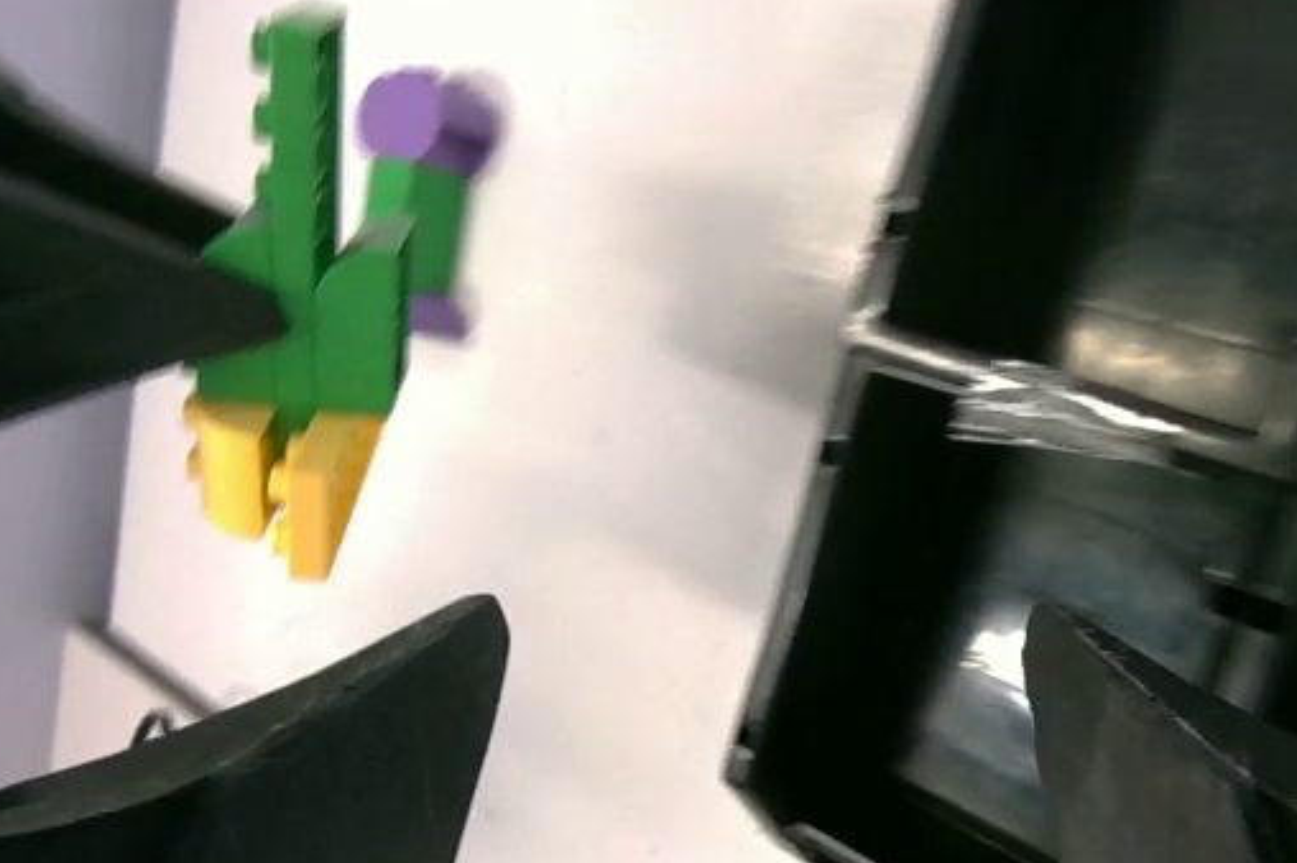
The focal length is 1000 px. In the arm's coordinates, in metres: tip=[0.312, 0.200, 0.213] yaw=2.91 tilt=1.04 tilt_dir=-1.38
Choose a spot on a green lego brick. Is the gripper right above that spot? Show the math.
Green lego brick: pixel (363, 287)
Spot straight below the gripper: (1140, 572)
Offset right in the image ~ -0.139 m
Offset up in the image ~ 0.073 m
Image right, in the arm's axes = (cos(yaw), sin(yaw)) = (cos(2.91), sin(2.91)) = (-0.973, 0.230)
Image up, in the arm's axes = (-sin(yaw), cos(yaw)) = (-0.230, -0.973)
Move = offset right * image right + offset up * image up = -0.139 * (-0.973, 0.230) + 0.073 * (-0.230, -0.973) = (0.118, -0.103) m
New position = tip + move = (0.312, 0.200) + (0.118, -0.103) = (0.430, 0.097) m
Length of the move = sqrt(0.118**2 + (-0.103)**2) = 0.157 m
Lined up (within 0.02 m)? 0.157 >= 0.02, so no
